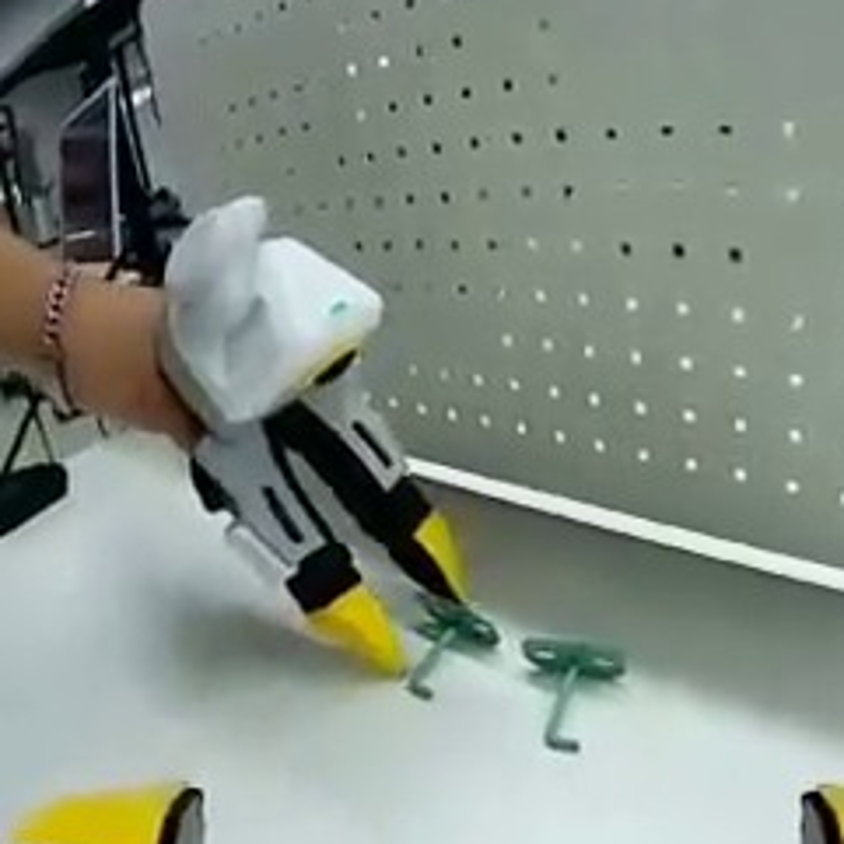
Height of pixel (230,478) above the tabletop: 10.5 cm
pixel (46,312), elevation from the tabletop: 18.7 cm
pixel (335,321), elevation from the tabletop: 15.9 cm
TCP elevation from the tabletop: 12.0 cm
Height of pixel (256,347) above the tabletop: 15.8 cm
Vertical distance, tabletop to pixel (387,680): 0.0 cm
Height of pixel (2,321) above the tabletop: 19.0 cm
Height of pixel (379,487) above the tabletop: 7.0 cm
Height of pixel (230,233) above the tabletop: 20.0 cm
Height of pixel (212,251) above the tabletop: 19.6 cm
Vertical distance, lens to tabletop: 22.8 cm
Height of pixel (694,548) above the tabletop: 0.0 cm
